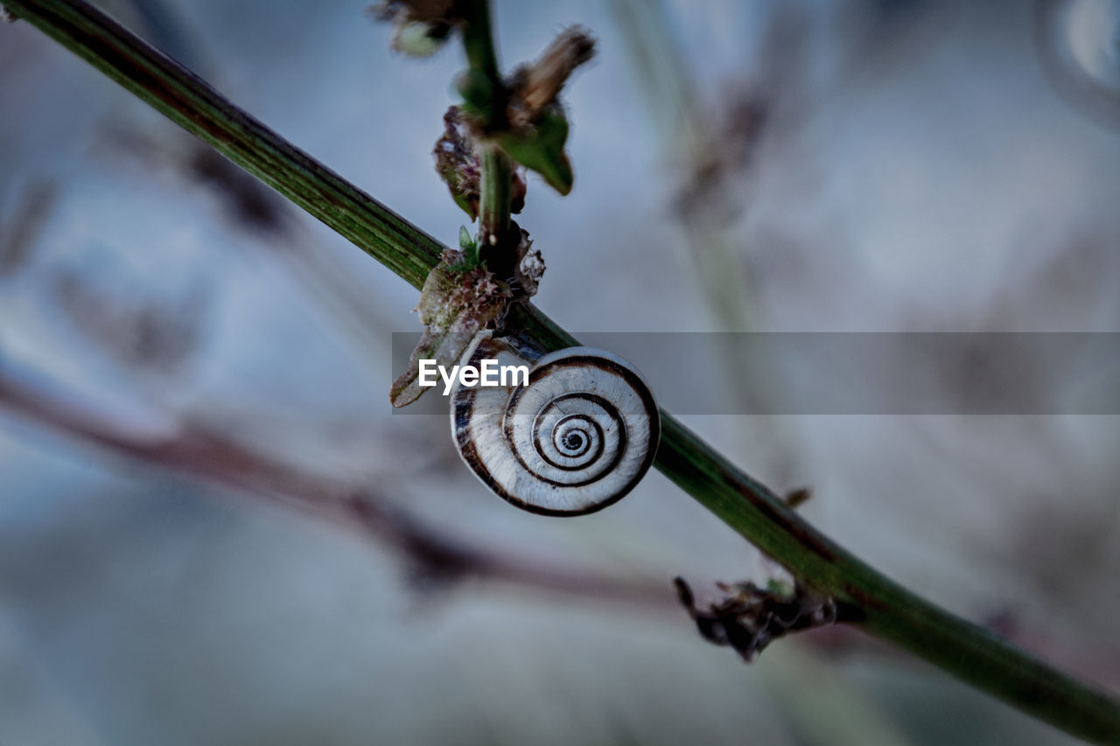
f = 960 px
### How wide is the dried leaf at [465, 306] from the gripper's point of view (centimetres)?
I'd estimate 0.6 cm.

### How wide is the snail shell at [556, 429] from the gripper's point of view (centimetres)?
I'd estimate 1.7 cm.

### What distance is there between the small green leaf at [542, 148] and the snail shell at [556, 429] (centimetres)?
Around 2.6 cm.

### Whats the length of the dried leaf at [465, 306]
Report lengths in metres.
around 0.016 m

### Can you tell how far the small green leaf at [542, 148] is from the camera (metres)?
Around 0.059 m.

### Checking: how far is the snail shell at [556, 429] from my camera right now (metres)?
I'd say 0.077 m.

